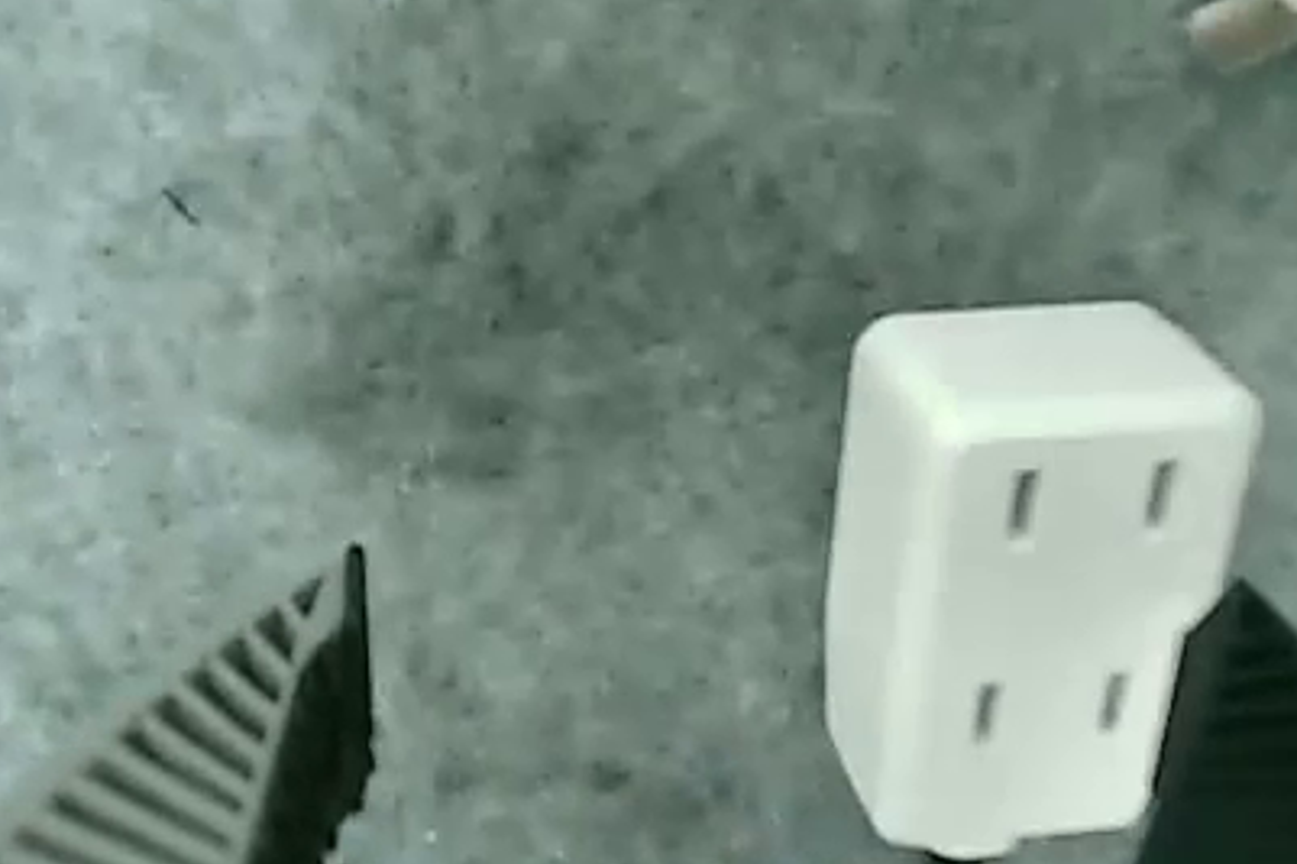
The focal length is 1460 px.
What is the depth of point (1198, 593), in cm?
12.6
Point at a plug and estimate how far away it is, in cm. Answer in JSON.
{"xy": [1046, 461], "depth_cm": 11.9}
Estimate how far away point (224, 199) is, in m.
0.131
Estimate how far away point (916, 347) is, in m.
0.127
